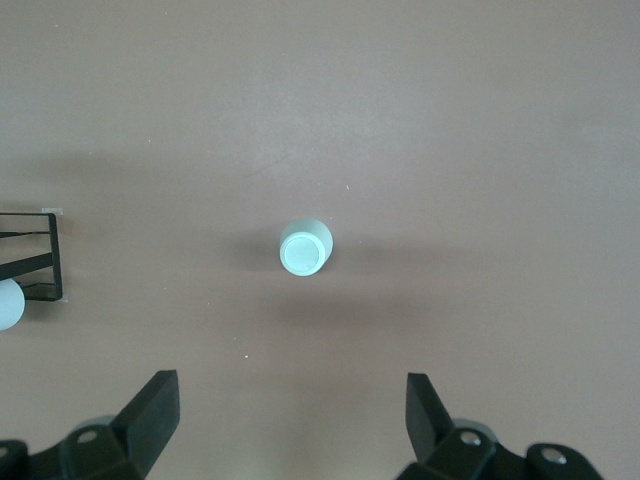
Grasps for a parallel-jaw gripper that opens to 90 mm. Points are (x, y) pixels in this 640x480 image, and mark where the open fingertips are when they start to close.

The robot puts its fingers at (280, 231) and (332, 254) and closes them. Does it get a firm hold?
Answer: Yes

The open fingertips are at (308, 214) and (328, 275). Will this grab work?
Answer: Yes

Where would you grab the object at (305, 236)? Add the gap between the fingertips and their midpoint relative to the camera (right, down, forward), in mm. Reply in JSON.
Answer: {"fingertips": [[275, 235], [335, 256]], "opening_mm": 82, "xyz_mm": [-22, 5, 500]}

